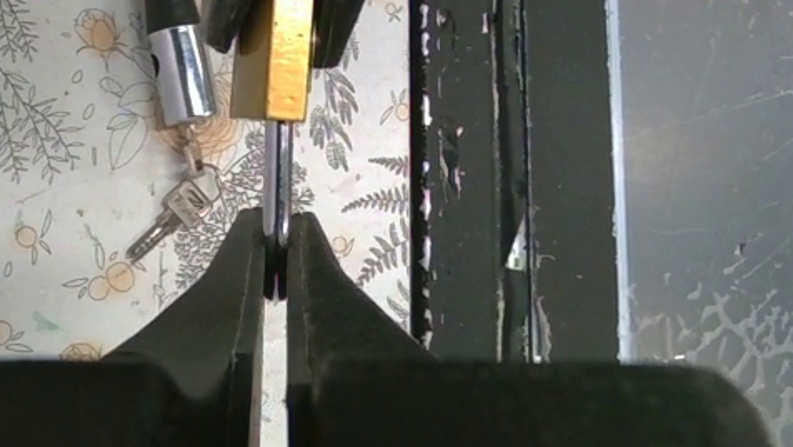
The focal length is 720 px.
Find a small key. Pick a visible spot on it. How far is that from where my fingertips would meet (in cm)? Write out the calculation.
Where the fingertips would meet: pixel (279, 221), depth ~ 14.9 cm
Small key: pixel (190, 199), depth ~ 31.4 cm
Ahead = object depth - fingertip depth = 31.4 - 14.9 = 16.5 cm
Right of the fingertips ~ -4.1 cm
Down from the fingertips ~ 1.1 cm
Total distance = sqrt(ahead**2 + right**2 + down**2) = sqrt(16.5**2 + (-4.1)**2 + 1.1**2) = 17.0 cm
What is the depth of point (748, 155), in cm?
43.7
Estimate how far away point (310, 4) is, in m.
0.116
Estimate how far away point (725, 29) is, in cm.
44.0
